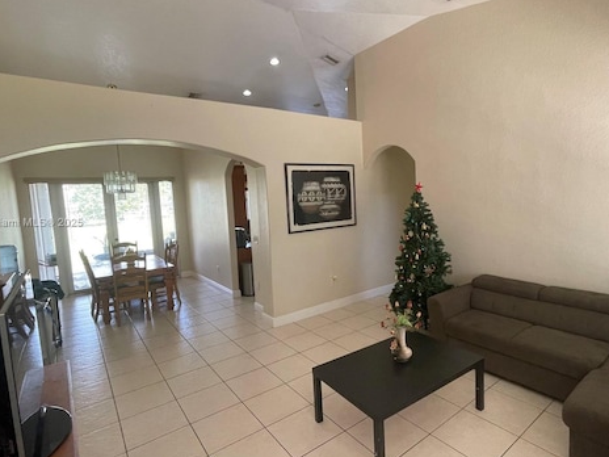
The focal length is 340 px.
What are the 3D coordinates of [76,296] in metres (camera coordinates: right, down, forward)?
(-4.22, 1.26, 6.85)

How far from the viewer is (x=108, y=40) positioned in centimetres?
441

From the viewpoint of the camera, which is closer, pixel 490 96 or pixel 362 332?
pixel 490 96

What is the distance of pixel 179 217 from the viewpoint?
770cm

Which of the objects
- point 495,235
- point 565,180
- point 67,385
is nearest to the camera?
point 67,385

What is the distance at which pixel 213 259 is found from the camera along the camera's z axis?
6815 millimetres

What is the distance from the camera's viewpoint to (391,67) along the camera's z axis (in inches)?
176

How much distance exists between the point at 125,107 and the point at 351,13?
8.95ft

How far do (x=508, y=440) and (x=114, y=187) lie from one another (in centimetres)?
554

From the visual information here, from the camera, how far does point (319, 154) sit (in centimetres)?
475

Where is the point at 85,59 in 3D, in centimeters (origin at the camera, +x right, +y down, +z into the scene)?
(-279, -219, 467)

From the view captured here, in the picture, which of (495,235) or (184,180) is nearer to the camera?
(495,235)

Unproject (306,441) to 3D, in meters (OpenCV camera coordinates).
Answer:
(0.03, 1.49, 2.43)

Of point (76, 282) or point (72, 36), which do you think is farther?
point (76, 282)

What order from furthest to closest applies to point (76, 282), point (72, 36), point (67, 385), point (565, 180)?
point (76, 282)
point (72, 36)
point (565, 180)
point (67, 385)

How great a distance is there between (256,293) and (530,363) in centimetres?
360

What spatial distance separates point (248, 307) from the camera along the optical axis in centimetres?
541

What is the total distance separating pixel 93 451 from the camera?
2545mm

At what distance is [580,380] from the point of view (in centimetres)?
234

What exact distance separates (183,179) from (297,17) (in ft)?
14.5

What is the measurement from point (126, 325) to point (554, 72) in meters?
5.94

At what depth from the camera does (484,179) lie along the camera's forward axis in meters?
3.64

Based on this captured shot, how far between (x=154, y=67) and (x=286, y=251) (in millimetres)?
3193
